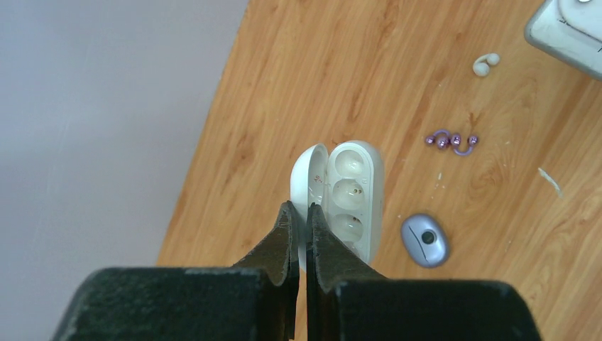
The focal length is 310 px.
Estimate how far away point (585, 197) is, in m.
0.292
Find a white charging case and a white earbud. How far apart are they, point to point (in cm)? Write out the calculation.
White charging case: at (337, 181), depth: about 15.0 cm
White earbud: at (492, 57), depth: about 34.7 cm
Offset across the image: about 23.9 cm
Depth offset = 34.7 - 15.0 = 19.7 cm
Distance = sqrt(offset across the image^2 + depth offset^2) = sqrt(23.9^2 + 19.7^2) = 31.0 cm
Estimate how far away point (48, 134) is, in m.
0.479
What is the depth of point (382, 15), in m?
0.446
